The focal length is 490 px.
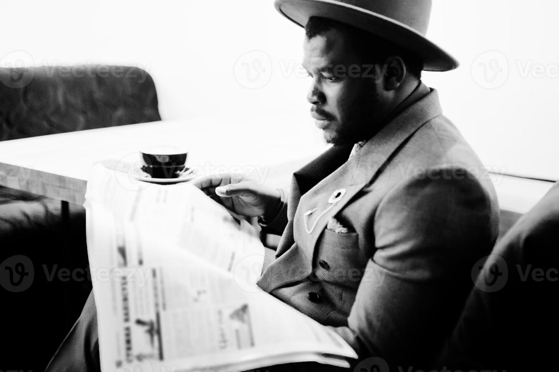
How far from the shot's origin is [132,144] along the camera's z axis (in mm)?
1670

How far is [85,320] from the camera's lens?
93 centimetres

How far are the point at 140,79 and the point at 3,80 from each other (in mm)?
812

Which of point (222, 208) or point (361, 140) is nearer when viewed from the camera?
point (361, 140)

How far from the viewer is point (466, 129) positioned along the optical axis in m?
2.17

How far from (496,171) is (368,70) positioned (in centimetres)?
145

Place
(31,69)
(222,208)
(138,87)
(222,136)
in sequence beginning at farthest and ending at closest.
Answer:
(138,87) > (31,69) > (222,136) > (222,208)

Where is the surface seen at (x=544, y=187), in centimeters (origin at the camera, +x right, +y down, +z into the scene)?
(96, 0, 178)

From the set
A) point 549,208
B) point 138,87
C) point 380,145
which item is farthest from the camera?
point 138,87

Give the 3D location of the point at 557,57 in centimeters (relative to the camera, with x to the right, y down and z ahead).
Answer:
(105, -48, 185)

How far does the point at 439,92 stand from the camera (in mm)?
2274

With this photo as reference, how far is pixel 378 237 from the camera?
72 centimetres

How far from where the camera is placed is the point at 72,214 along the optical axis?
196cm

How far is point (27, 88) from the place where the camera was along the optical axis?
2218 millimetres

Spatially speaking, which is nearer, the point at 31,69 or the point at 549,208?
the point at 549,208

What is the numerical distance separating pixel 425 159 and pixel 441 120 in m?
0.13

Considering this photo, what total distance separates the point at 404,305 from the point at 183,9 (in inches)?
111

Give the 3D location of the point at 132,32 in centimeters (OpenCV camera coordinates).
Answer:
(-88, -92, 298)

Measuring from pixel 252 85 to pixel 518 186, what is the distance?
1813 mm

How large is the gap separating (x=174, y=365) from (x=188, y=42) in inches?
109

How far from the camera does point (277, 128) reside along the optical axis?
2.16 meters

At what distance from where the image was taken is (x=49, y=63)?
8.51 ft
